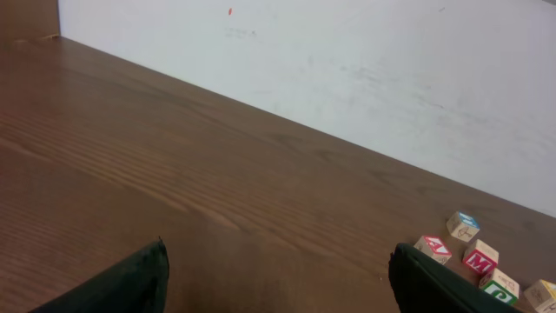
fingertip plane to the small alphabet block at (429,244) ... 7.9 inches.
the small alphabet block at (429,244) side relative to gripper (left/right) ... Right.
